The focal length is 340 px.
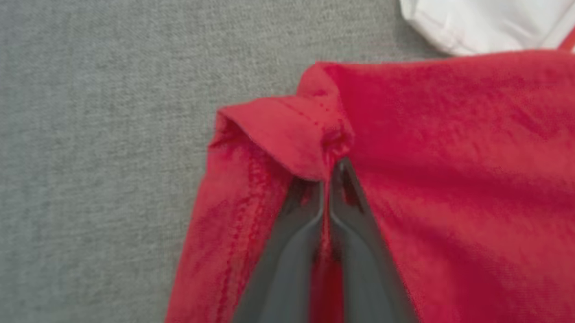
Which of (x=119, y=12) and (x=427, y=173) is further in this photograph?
(x=119, y=12)

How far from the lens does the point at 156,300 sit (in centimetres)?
9.1

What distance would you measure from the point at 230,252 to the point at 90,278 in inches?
1.50

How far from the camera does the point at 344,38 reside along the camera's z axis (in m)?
0.108

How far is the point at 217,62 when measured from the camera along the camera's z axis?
0.108 metres

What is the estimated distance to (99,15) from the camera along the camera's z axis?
4.57 inches

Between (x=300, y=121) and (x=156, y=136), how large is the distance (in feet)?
0.145

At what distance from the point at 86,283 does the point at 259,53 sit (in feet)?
0.270

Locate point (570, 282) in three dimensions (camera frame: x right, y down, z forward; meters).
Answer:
(0.075, 0.033, 0.082)

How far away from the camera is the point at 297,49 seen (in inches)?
4.22

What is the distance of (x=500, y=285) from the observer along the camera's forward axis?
0.276 ft

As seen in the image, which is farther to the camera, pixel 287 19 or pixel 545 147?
pixel 287 19

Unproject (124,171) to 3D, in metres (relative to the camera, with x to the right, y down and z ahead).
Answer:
(-0.047, 0.003, 0.100)

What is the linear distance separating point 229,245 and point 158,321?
0.086ft

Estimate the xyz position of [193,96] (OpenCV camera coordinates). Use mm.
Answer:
(-29, -20, 105)

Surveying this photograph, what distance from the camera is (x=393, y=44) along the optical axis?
0.106 m

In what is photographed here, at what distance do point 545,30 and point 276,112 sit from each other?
0.293 ft

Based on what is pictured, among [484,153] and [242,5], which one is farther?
[242,5]

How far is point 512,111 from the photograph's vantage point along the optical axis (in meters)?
0.094

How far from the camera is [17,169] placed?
0.103m

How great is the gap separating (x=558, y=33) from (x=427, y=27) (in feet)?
0.140
